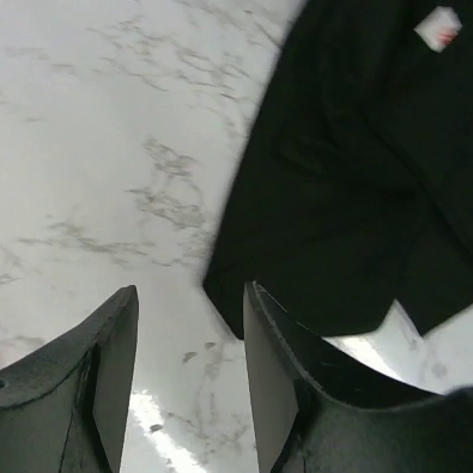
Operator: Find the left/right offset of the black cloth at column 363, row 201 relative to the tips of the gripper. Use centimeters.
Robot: Taken left-right from the claw, the black cloth at column 363, row 201 is located 15 centimeters right.
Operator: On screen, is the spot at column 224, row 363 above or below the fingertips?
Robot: The spot at column 224, row 363 appears below the fingertips in the 2D image.
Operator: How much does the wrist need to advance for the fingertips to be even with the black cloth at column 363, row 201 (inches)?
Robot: Along the gripper's pointing direction, the black cloth at column 363, row 201 lies ahead of the fingertips by 8 inches.
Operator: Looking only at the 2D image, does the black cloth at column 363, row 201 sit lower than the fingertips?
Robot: No.
